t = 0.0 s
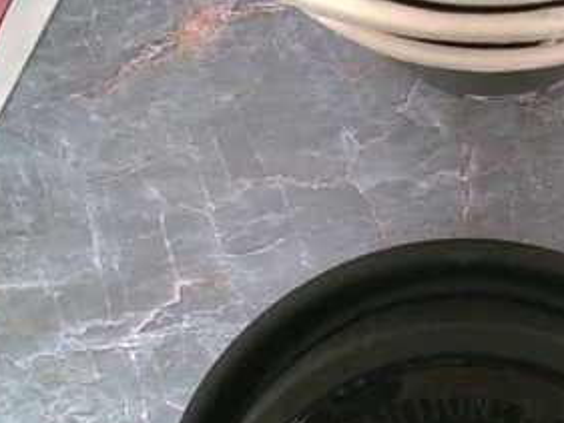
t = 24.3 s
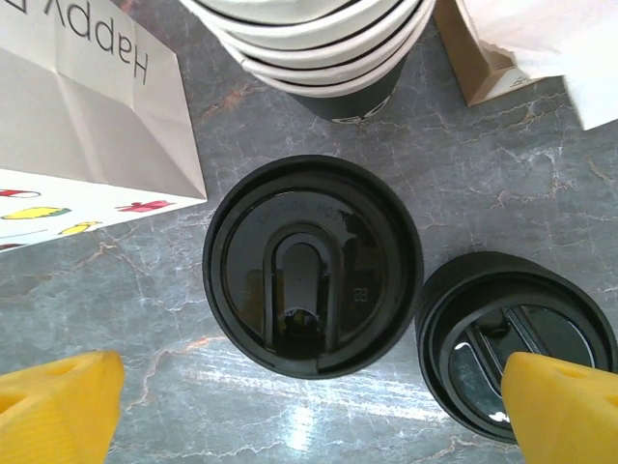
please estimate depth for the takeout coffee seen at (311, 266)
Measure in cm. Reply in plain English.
Depth: 13.5 cm.
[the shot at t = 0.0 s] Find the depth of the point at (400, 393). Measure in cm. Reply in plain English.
Roughly 9.5 cm.
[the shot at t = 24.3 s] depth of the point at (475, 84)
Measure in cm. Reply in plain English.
I'd estimate 21.0 cm.
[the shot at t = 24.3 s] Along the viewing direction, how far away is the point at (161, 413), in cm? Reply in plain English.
It's roughly 28.6 cm from the lens.
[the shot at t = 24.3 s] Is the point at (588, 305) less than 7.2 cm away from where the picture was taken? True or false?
false
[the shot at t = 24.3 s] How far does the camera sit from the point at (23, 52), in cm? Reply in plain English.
Roughly 15.5 cm.
